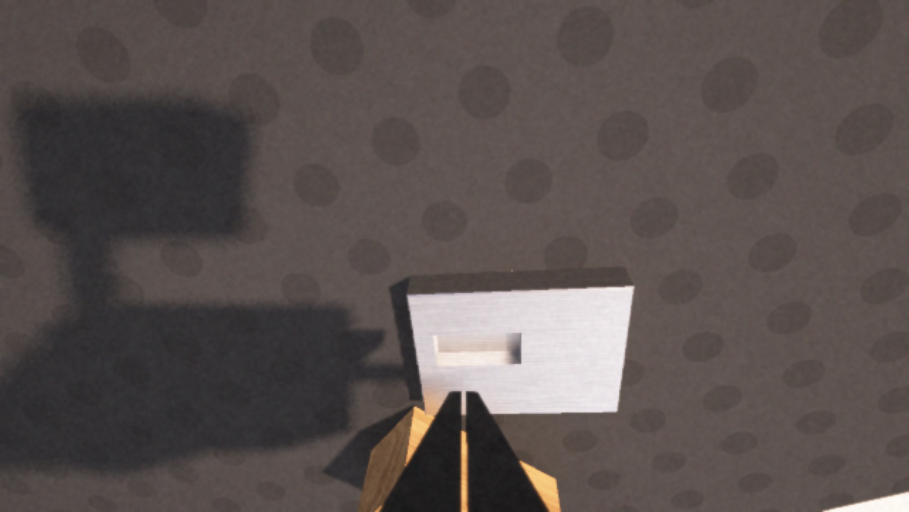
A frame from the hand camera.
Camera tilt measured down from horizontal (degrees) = 59
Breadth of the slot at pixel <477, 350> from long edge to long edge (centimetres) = 1.3
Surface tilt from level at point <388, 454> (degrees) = 90
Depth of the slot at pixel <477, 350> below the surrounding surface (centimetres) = 0.7
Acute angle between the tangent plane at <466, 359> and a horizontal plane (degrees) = 85
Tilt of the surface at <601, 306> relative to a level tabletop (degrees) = 0
